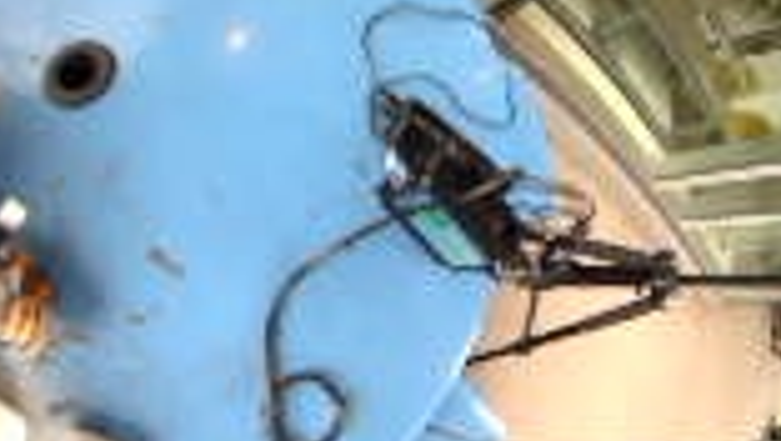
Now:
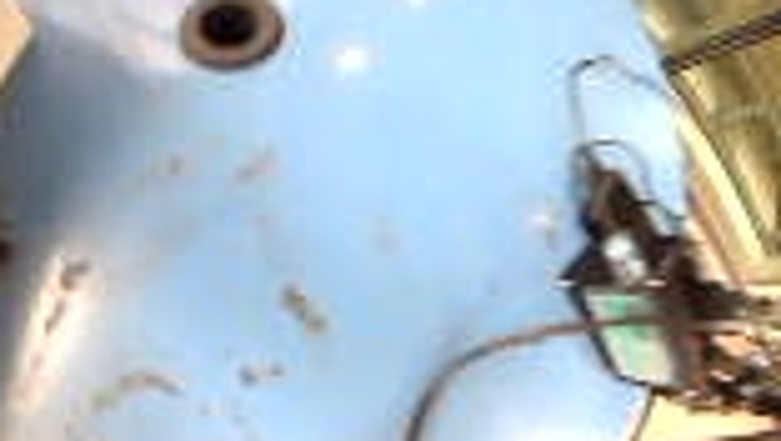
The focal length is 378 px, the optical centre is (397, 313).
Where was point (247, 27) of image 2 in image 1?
[92, 69]
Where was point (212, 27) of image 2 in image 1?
[66, 77]
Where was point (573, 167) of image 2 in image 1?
[372, 105]
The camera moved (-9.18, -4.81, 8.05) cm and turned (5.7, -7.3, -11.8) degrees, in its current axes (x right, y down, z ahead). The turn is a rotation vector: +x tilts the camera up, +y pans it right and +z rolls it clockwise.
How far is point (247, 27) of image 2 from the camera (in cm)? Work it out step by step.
In image 1: (92, 69)
Lens distortion: too large to triangulate
Depth by eye ≈ 20.6 cm
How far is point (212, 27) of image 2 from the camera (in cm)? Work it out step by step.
In image 1: (66, 77)
Lens distortion: too large to triangulate
Depth by eye ≈ 19.8 cm
